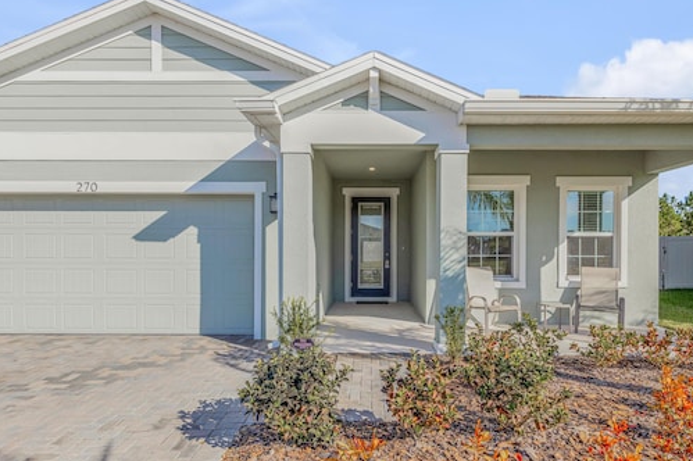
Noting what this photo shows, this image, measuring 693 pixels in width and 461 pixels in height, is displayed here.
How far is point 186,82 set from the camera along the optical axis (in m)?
7.31

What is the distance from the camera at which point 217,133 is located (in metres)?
7.26

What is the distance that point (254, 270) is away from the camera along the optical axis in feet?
23.7

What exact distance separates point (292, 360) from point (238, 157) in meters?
4.54

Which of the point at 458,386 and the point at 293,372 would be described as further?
the point at 458,386

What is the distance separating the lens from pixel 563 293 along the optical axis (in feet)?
25.4

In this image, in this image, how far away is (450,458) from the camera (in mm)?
2885

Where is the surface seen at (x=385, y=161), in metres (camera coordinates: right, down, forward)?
(0.71, -1.21, 8.14)

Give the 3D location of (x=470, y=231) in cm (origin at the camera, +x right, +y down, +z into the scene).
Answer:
(223, 2, 808)

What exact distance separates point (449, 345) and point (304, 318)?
1722 mm

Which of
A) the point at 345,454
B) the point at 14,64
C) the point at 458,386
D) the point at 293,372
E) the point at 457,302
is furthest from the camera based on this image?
the point at 14,64

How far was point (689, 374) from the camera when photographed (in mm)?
4659

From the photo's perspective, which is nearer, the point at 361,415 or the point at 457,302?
the point at 361,415

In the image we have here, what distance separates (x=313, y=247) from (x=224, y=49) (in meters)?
3.47

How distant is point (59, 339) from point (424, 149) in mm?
6207

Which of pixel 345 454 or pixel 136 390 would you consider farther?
pixel 136 390

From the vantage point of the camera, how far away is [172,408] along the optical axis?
423 cm

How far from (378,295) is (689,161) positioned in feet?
21.3

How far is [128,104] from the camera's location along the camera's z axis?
7.35m

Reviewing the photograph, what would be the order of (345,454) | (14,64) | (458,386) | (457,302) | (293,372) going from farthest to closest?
1. (14,64)
2. (457,302)
3. (458,386)
4. (293,372)
5. (345,454)

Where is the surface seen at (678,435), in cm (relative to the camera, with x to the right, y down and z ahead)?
(224, 138, 289)

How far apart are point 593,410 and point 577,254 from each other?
4725mm

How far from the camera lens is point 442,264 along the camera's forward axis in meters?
5.69
